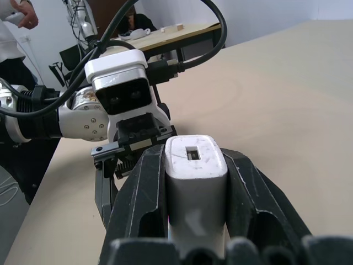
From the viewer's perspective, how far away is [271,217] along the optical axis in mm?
60

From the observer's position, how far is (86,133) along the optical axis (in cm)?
26.4

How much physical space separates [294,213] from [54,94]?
26.8 cm

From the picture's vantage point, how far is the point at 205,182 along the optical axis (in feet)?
0.24

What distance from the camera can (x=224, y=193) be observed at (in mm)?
77

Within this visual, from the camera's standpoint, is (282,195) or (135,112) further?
(135,112)

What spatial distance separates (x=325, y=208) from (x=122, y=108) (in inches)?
6.94

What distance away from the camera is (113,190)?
166 millimetres

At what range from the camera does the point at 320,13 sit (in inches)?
28.04

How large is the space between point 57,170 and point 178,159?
29.4 centimetres

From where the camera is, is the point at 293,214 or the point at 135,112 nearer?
the point at 293,214

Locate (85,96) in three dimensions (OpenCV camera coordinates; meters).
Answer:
(-0.102, -0.040, 0.252)

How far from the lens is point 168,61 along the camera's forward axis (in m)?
0.18

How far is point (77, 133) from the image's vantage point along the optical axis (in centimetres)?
26.4

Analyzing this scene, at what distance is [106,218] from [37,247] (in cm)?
11.2

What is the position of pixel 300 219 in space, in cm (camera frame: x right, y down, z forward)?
(3.5, 2.5, 6.1)
